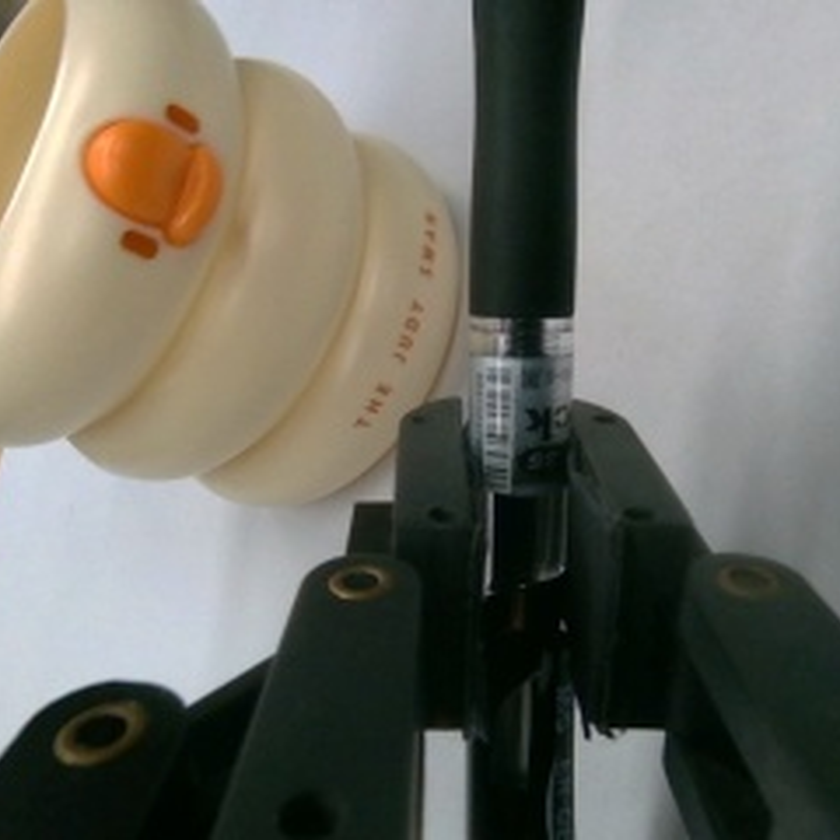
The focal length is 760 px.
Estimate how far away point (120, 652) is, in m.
0.257
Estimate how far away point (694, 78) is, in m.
0.162
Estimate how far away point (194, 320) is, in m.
0.142
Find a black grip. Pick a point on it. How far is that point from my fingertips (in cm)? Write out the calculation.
Where the fingertips would meet: pixel (492, 470), depth ≈ 11.4 cm
Black grip: pixel (516, 271), depth ≈ 8.3 cm
Ahead = object depth - fingertip depth = 8.3 - 11.4 = -3.1 cm
Right of the fingertips ≈ 0.0 cm
Down from the fingertips ≈ -2.4 cm
Distance = sqrt(ahead^2 + right^2 + down^2) = sqrt((-3.1)^2 + 0.0^2 + (-2.4)^2) = 3.9 cm
